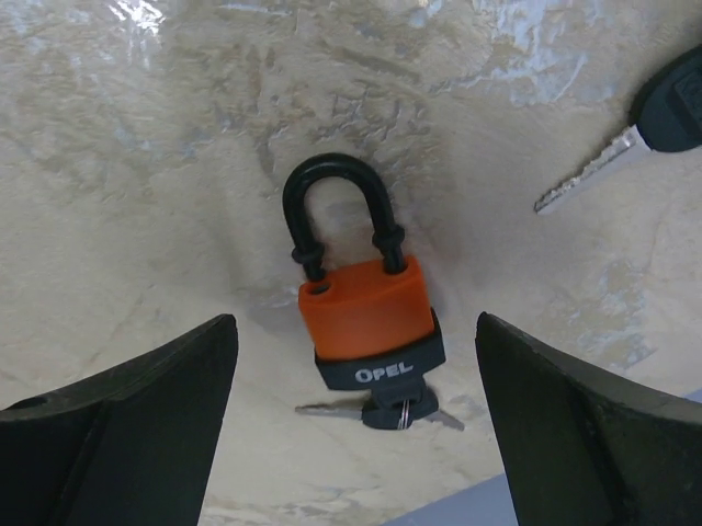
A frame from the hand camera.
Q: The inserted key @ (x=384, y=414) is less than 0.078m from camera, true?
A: No.
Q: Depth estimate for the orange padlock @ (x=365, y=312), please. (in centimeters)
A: 14.0
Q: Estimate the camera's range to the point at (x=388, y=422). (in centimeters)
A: 19.3
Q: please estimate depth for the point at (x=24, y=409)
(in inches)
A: 2.7
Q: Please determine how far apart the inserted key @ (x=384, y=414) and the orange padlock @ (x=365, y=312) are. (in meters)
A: 0.070
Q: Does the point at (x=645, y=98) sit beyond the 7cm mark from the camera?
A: Yes.
